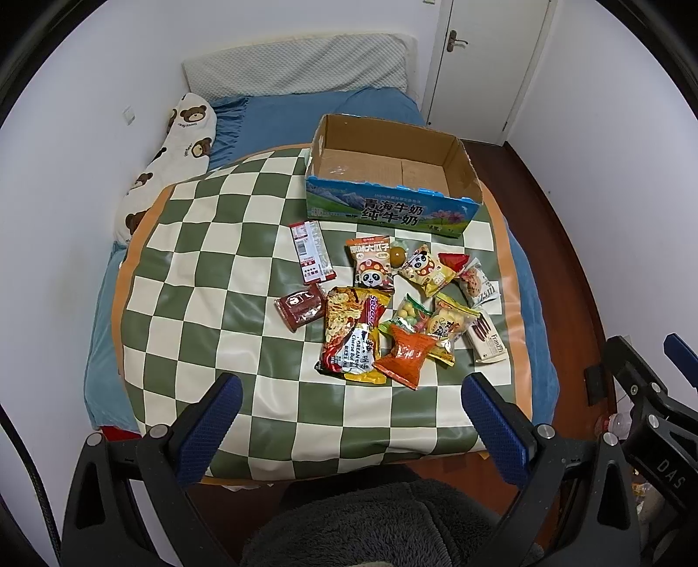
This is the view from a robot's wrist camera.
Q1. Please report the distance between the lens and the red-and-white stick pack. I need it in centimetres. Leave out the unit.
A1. 49.9

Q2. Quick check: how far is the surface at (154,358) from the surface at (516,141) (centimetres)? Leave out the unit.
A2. 276.2

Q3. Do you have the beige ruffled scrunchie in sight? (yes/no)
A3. No.

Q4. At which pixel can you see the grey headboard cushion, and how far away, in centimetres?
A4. (296,66), 120.7 centimeters

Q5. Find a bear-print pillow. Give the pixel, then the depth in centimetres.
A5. (174,148), 101.2 centimeters

